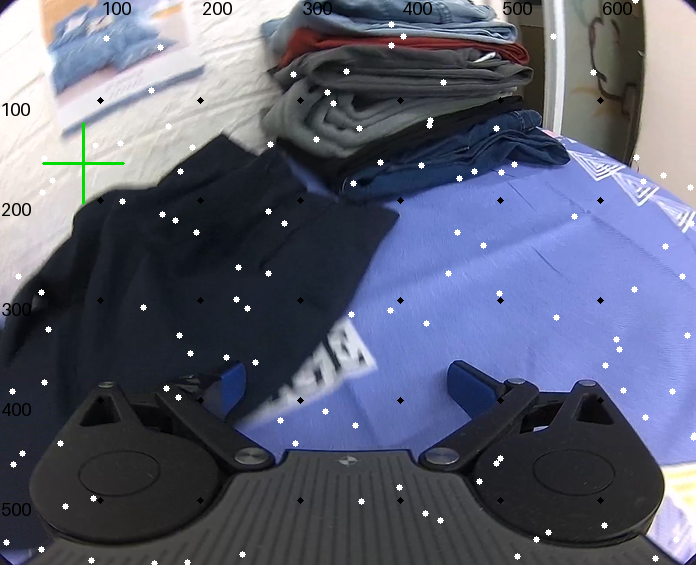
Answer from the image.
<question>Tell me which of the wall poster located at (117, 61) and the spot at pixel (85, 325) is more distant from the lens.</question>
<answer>The wall poster located at (117, 61).</answer>
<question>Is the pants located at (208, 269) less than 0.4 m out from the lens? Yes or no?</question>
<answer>Yes.</answer>
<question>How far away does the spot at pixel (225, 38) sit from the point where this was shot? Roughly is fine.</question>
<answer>Around 0.25 m.</answer>
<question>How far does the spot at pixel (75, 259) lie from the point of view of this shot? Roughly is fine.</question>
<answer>Around 0.18 m.</answer>
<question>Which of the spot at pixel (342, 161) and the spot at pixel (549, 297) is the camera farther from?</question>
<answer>The spot at pixel (342, 161).</answer>
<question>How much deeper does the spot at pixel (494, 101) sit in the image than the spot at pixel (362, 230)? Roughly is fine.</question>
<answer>Around 0.05 m.</answer>
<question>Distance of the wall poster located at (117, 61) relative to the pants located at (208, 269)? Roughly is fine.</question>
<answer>Around 0.27 m.</answer>
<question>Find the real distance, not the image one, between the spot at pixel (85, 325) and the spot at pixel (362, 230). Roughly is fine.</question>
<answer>Around 0.20 m.</answer>
